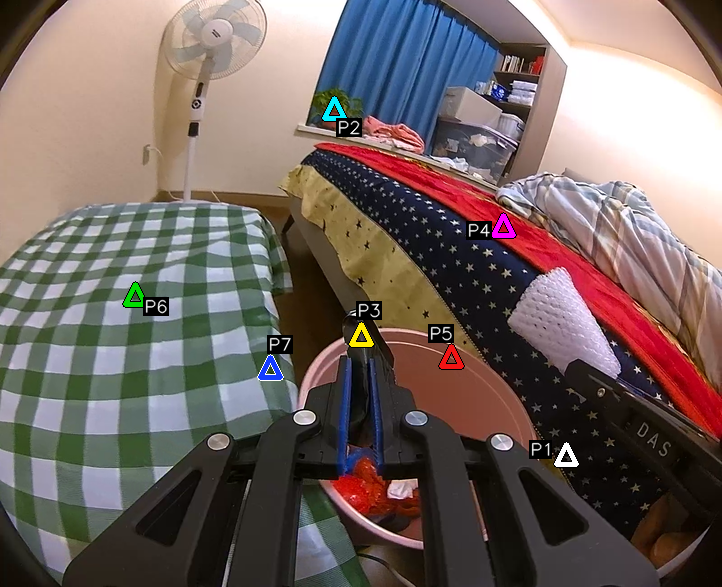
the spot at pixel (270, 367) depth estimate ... 20.8 cm
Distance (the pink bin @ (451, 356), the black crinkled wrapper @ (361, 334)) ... 23.8 cm
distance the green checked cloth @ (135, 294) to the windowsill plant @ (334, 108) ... 168.5 cm
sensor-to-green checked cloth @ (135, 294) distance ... 22.0 cm
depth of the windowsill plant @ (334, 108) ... 144.3 cm
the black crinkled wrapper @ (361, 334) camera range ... 13.1 cm
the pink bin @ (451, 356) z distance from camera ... 33.1 cm
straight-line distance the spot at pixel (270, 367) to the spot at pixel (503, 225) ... 37.2 cm
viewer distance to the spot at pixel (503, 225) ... 37.6 cm
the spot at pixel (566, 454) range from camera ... 20.1 cm
